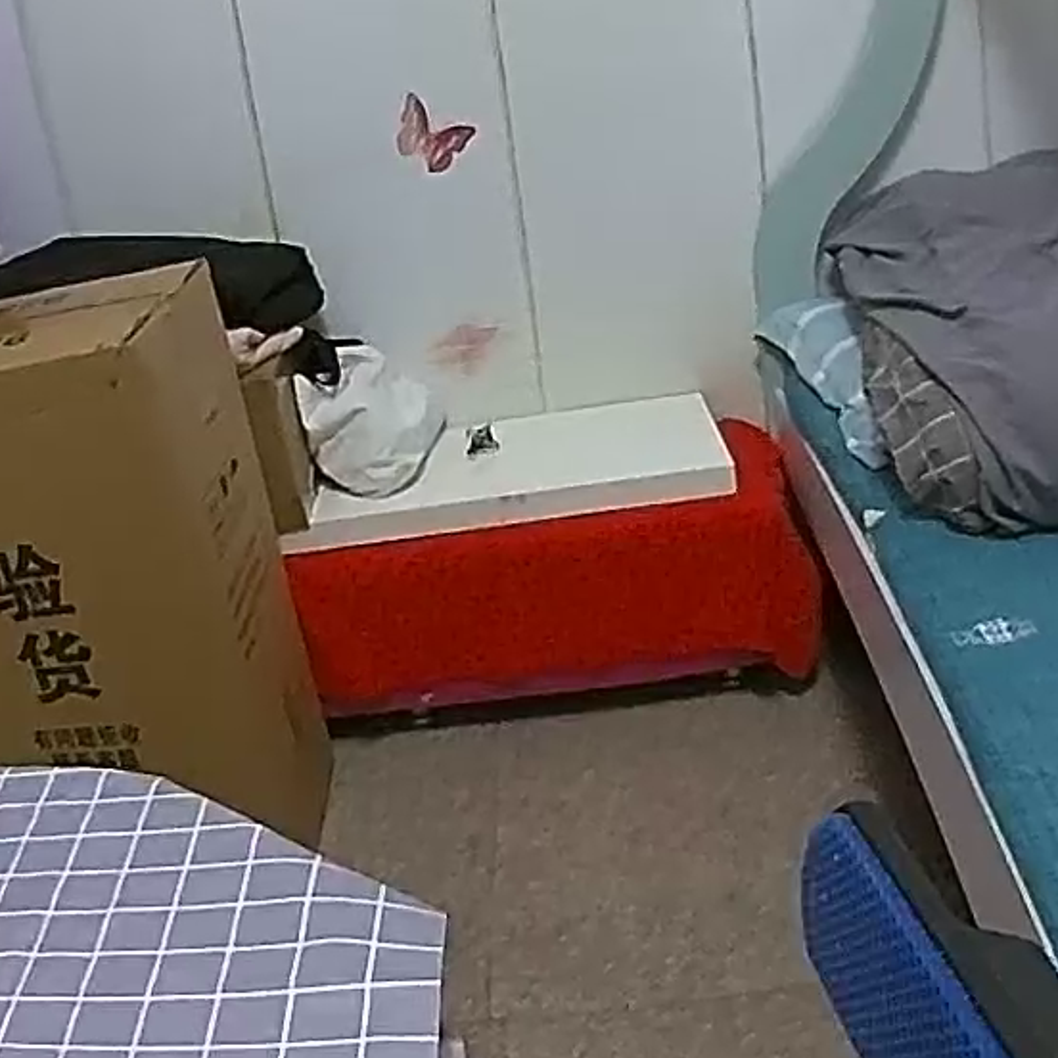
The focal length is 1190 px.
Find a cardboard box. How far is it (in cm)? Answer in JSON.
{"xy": [276, 426], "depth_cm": 171.7}
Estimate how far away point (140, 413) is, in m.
1.271
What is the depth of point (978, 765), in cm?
98.9
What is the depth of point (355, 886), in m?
0.613
